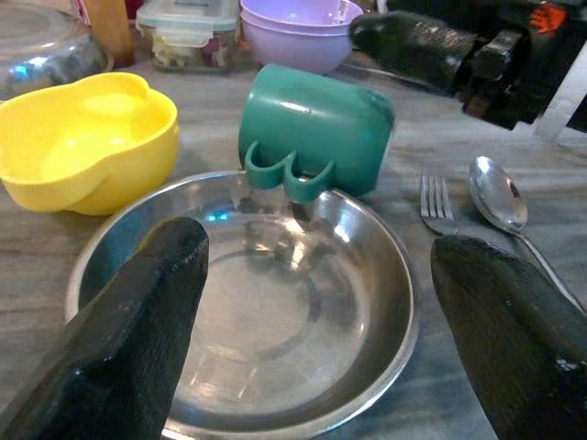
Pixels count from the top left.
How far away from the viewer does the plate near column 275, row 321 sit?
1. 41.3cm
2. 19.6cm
2. 19.6cm
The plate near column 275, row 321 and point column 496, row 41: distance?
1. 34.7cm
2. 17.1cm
2. 17.1cm
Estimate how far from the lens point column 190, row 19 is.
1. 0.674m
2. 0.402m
2. 0.402m
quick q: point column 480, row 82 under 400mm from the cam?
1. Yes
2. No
1. Yes
